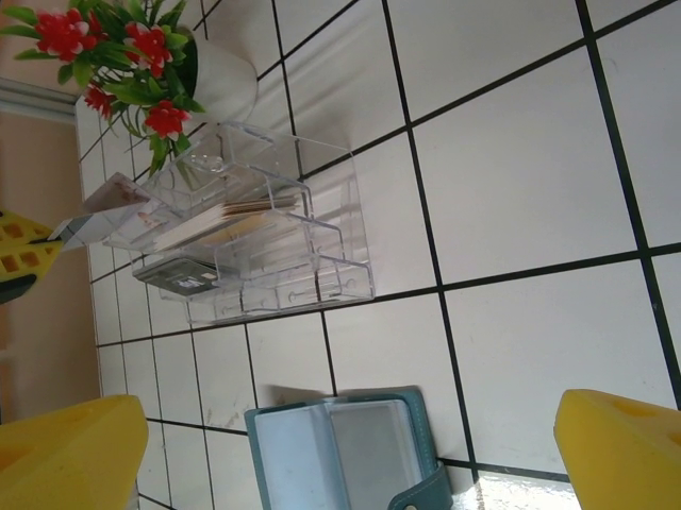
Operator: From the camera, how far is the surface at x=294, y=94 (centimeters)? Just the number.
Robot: 32.4
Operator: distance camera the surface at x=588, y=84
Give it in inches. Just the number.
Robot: 7.5
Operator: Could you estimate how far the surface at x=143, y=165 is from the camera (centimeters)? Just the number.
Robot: 51.4
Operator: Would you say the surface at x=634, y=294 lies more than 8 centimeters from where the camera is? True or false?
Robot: true
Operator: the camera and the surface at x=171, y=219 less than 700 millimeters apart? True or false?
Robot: true
